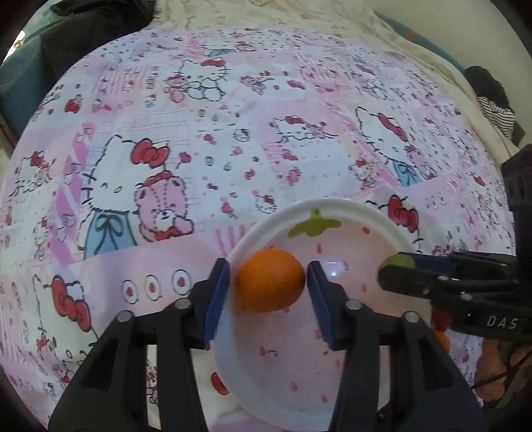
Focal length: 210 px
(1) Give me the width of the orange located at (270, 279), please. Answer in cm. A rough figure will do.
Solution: Roughly 4 cm.
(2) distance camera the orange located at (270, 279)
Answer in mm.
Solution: Roughly 101 mm.
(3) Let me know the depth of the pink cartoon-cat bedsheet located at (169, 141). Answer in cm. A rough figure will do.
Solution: Roughly 18 cm.
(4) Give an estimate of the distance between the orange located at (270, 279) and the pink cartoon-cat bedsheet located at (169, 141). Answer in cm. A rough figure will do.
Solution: Roughly 16 cm.
